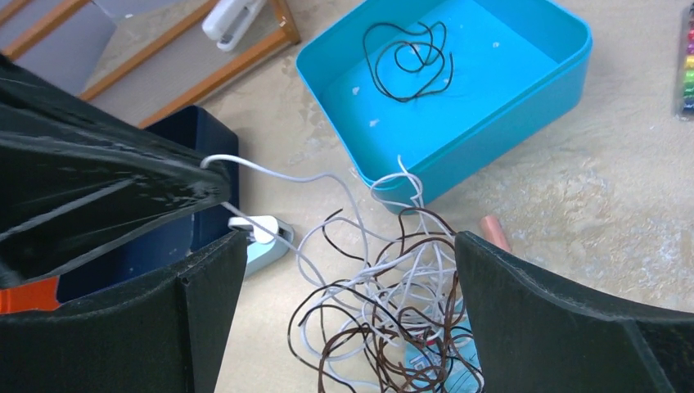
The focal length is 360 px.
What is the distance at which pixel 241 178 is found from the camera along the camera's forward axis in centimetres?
39.3

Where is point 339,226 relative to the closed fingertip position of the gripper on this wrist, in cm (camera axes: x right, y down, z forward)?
(-1.1, 0.6, 17.0)

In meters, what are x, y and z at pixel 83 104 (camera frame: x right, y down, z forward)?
(-0.098, -0.036, 0.127)

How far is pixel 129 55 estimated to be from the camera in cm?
63.6

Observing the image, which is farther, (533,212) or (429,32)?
(429,32)

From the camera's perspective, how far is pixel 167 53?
54.7cm

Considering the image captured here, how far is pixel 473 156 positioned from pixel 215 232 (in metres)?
0.234

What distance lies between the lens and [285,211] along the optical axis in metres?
0.350

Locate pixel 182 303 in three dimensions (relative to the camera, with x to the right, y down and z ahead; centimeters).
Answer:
(-4.5, 2.7, 9.4)

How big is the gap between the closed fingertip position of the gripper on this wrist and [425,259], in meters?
0.140

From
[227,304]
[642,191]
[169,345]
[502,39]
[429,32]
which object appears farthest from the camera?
[429,32]

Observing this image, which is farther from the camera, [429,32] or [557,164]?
[429,32]

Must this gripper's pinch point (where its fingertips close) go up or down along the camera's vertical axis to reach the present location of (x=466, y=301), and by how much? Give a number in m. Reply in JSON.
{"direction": "down", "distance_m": 0.023}

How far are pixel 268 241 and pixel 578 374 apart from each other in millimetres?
270

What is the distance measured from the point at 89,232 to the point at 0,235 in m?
0.025

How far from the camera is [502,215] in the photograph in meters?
0.265

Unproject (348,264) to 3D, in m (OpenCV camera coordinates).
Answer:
(-0.005, 0.052, 0.301)

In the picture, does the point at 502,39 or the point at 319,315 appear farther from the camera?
the point at 502,39

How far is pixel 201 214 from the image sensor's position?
1.049ft

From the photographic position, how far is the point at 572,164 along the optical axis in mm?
258

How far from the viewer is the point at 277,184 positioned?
368 millimetres

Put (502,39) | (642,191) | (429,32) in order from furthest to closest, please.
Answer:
1. (429,32)
2. (502,39)
3. (642,191)

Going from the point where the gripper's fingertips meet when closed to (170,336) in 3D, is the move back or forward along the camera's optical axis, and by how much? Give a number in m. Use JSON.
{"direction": "back", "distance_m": 0.062}

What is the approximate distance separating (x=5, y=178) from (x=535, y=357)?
0.544 feet

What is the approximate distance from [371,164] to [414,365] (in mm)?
171

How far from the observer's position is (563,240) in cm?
24.2

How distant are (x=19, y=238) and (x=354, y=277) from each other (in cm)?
21.0
